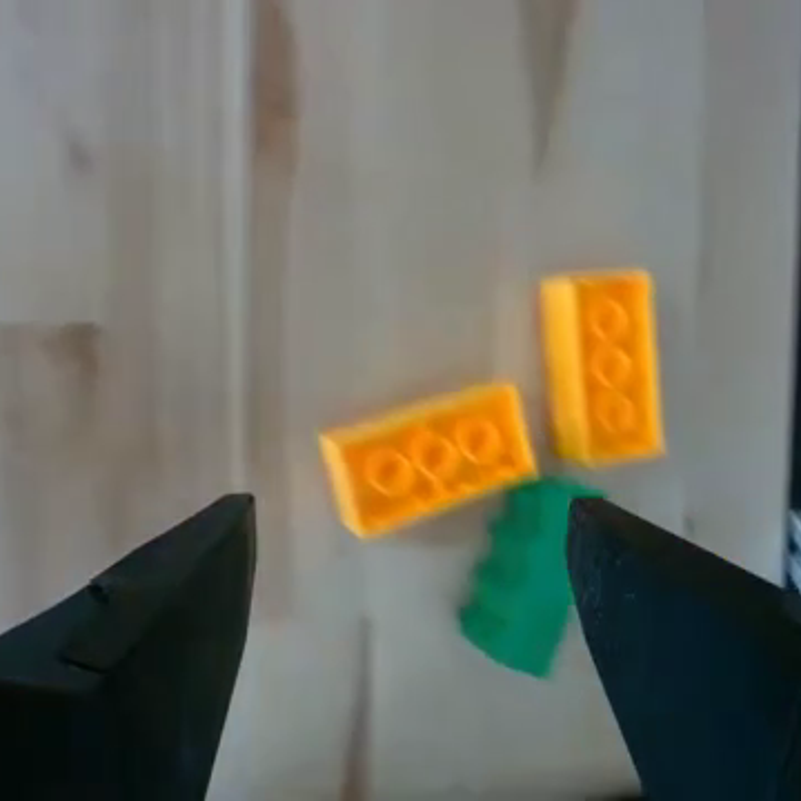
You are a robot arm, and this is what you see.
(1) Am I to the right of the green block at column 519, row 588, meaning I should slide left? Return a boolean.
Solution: False
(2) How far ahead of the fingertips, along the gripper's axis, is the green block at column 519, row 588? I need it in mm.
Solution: 109 mm
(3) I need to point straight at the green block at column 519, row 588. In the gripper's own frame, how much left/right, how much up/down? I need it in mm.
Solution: 43 mm right, then 83 mm down
